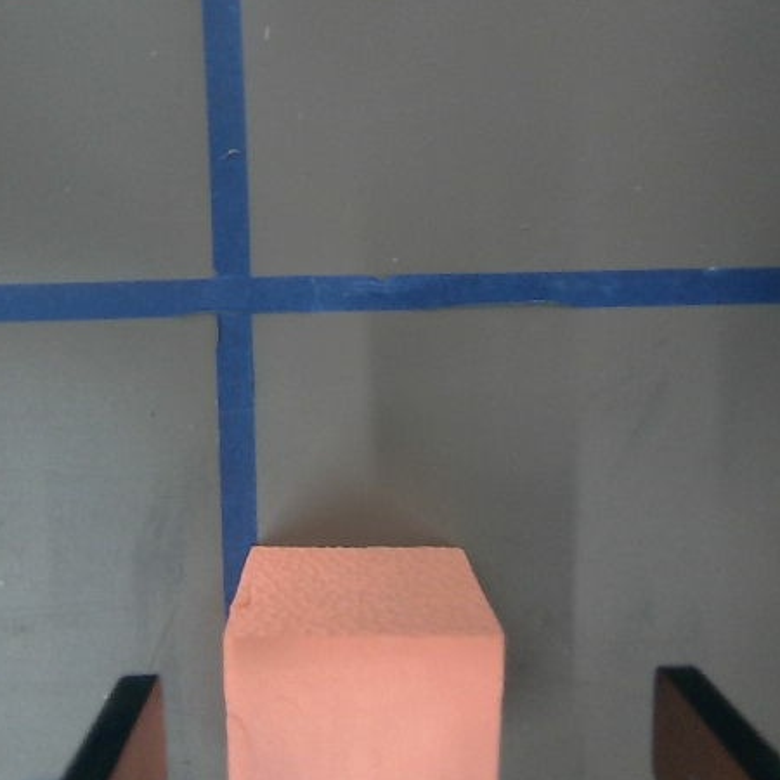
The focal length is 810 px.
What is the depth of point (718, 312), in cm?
22.0
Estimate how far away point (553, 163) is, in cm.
21.4
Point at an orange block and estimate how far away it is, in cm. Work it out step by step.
Position in the image: (364, 652)
Edge pixels: (226, 679), (501, 679)
Size in the image = 501 - 226 = 275 px
True size ≈ 5.8 cm
Distance from the camera = focal length * true size / size in the image = 810 * 5.8 / 275 = 17.1 cm
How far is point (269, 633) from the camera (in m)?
0.17
